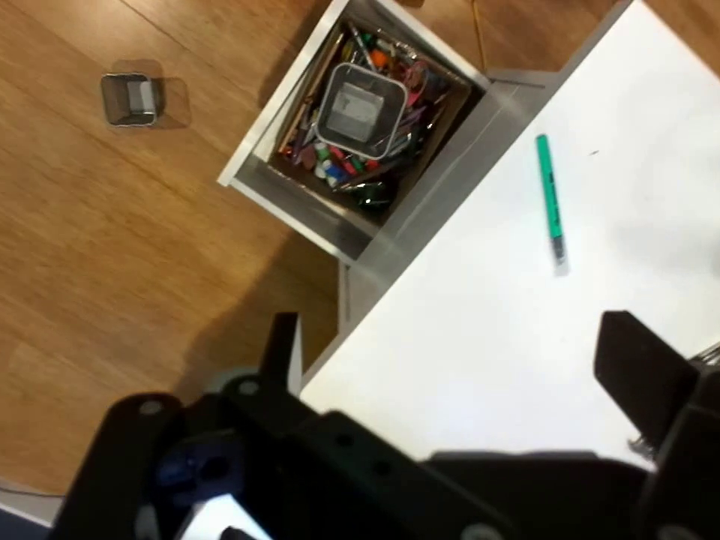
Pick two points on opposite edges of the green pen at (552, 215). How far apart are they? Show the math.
Actual size: about 12.6 cm
Edge pixels: (540, 135), (561, 265)
Size in the image = sqrt((561 - 540)^2 + (265 - 135)^2) = 132 px
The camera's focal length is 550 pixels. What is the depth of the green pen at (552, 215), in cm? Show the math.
Distance from the camera = focal length * actual size / size in the image = 550 * 12.6 / 132 = 52.5 cm
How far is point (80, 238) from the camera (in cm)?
127.5
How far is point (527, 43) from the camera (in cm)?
114.0
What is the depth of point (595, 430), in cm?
60.0
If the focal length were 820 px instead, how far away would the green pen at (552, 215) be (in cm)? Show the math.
Distance from the camera = focal length * actual size / size in the image = 820 * 12.6 / 132 = 78.3 cm
